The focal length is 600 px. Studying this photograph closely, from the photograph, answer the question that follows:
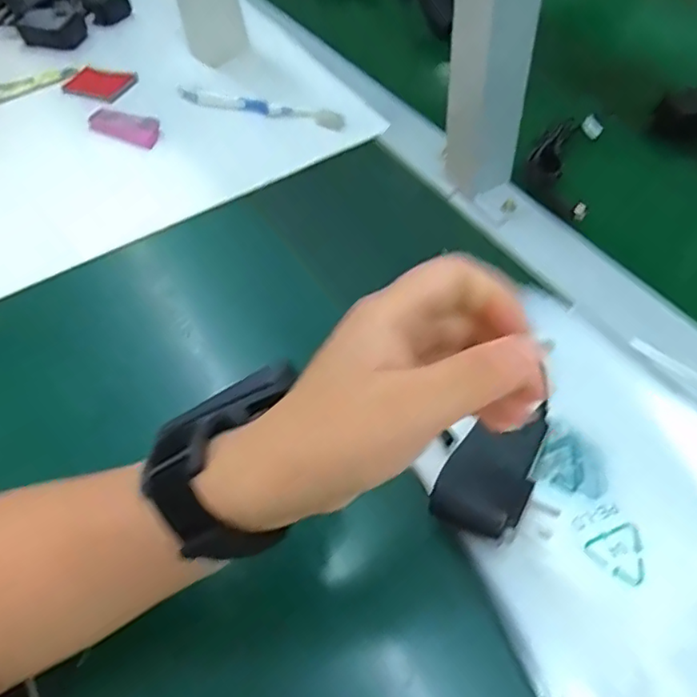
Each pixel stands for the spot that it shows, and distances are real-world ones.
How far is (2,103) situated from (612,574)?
0.728 metres

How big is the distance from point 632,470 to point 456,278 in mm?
191

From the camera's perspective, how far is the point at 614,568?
30.2 cm

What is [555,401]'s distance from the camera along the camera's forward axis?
1.181 ft

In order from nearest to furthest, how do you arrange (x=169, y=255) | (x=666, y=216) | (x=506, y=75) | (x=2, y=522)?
1. (x=2, y=522)
2. (x=506, y=75)
3. (x=169, y=255)
4. (x=666, y=216)

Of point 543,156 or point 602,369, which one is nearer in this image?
point 602,369

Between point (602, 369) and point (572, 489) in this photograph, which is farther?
point (602, 369)

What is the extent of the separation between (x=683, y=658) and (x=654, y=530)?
0.059m

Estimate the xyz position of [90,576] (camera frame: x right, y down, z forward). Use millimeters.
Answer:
(-109, 97, 252)

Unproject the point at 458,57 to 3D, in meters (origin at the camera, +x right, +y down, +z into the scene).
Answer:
(0.078, -0.204, 0.419)

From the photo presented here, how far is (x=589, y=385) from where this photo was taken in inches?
14.39

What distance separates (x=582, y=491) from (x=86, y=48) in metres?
0.734

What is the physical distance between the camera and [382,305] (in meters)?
0.212

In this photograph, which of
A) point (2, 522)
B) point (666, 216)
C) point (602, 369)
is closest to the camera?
point (2, 522)

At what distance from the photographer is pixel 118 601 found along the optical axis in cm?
25.9

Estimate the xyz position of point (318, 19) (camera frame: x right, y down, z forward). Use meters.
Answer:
(-0.042, -0.453, 0.823)

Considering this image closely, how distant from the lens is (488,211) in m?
0.490

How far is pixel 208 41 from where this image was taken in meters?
0.625

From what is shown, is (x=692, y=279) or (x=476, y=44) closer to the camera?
(x=476, y=44)

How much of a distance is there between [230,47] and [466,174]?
32.2 centimetres

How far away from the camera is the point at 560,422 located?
0.352 m

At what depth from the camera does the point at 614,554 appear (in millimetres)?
306
